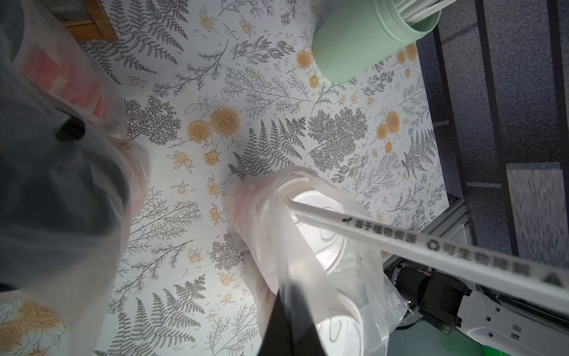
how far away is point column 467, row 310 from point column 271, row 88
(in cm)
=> roughly 46.8 centimeters
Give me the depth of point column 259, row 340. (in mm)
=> I'd say 332 millimeters.
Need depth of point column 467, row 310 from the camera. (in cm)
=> I'd say 32.6 centimeters.
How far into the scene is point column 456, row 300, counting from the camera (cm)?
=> Around 34.7 centimeters.
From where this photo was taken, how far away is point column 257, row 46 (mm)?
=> The camera is 318 millimeters from point column 257, row 46.
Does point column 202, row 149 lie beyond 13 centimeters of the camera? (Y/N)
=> Y.
